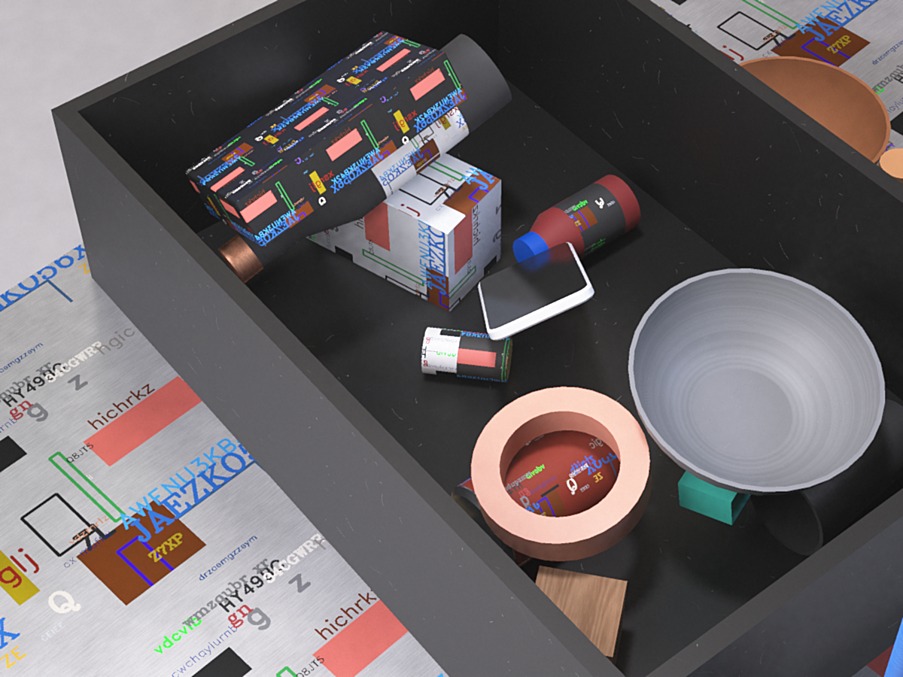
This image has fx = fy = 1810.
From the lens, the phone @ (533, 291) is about 123 centimeters away.
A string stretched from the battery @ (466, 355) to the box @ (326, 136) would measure 20 centimeters.
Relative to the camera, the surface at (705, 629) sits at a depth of 116 centimeters.
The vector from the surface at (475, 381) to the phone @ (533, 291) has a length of 10 centimeters.
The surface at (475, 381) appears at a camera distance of 130 centimeters.
